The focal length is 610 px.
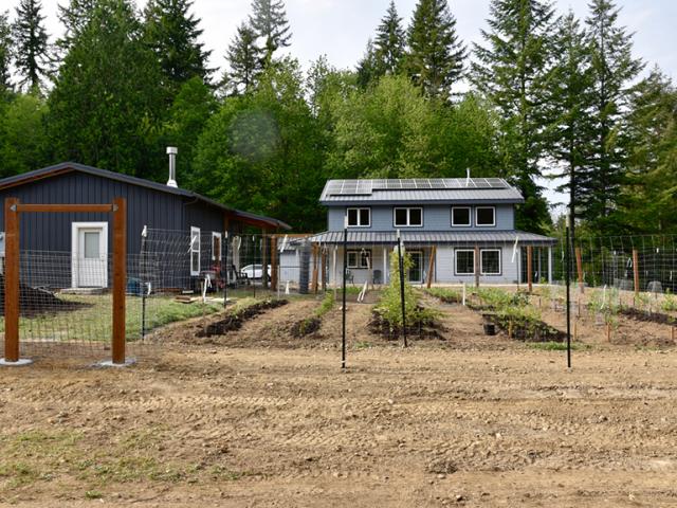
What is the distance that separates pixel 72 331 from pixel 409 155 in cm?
3305

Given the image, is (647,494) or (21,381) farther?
(21,381)

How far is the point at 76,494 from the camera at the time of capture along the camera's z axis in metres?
3.71

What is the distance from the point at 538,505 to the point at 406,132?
39215mm

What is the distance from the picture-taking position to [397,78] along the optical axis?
1769 inches

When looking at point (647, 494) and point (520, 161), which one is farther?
point (520, 161)

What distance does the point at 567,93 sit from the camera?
132 feet

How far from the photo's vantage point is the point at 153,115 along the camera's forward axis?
40656 mm

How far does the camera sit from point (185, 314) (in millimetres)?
13008

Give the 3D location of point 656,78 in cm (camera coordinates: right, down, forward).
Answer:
(2152, -1185, 4097)

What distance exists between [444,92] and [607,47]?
1196cm

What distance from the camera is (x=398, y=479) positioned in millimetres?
3988

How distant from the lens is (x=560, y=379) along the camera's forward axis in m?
6.96

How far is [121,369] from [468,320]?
8.07 m

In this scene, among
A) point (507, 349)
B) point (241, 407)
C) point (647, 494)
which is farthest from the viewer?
point (507, 349)

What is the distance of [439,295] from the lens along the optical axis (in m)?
19.7

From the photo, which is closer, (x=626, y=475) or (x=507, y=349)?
(x=626, y=475)

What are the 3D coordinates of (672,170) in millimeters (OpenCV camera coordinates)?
(20786, -5172, 37688)

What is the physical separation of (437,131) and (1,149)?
28.9 metres

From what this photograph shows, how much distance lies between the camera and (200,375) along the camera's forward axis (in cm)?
715

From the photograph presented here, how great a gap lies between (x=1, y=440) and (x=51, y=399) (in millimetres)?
1292

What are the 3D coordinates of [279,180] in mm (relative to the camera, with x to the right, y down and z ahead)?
(-3966, -4966, 40875)

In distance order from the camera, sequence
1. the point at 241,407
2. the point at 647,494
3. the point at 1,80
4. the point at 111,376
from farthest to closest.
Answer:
the point at 1,80
the point at 111,376
the point at 241,407
the point at 647,494
